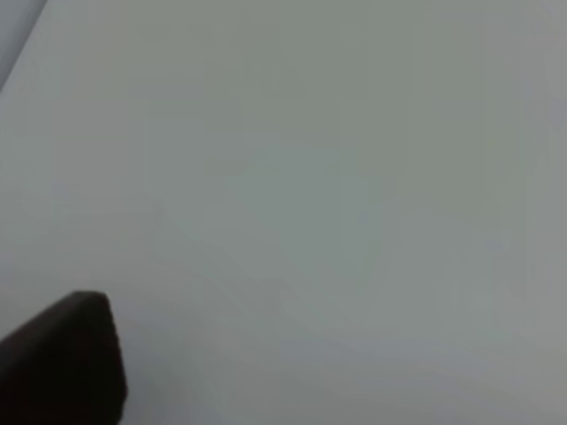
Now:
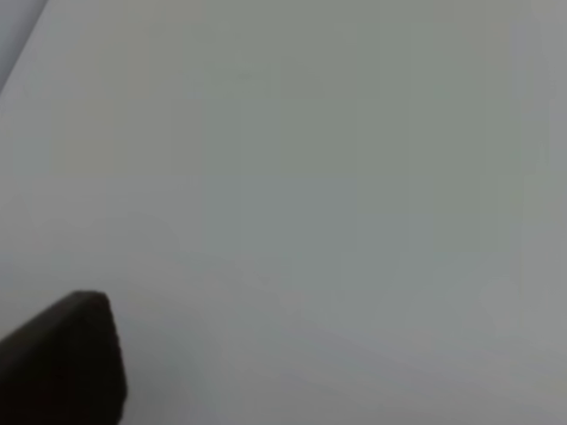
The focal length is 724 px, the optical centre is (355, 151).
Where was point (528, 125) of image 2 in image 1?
[527, 125]
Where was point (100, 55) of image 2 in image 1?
[100, 55]
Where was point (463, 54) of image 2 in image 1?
[463, 54]
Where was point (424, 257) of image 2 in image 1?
[423, 256]
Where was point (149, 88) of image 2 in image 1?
[149, 88]
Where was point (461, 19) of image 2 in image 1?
[460, 19]
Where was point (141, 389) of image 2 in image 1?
[140, 389]
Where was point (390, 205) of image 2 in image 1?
[390, 205]
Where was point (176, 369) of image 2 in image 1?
[175, 368]
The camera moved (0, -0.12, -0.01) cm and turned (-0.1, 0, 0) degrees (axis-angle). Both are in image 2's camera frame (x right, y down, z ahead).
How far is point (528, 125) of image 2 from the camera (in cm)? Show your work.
Match in image 1: (527, 125)
Lens distortion: small
Corrected for the turn = (527, 125) rotated by (0.1, 0, 0) degrees = (527, 124)
Disparity in x = 527 − 528 = -1 px, too small to triangulate
Depth ≈ 40.9 cm
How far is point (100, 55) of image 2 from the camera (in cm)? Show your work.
Match in image 1: (100, 55)
Lens distortion: small
Corrected for the turn = (100, 55) rotated by (0.1, 0, 0) degrees = (100, 54)
Disparity in y = 54 − 55 = -1 px, too small to triangulate
Depth ≈ 42.9 cm
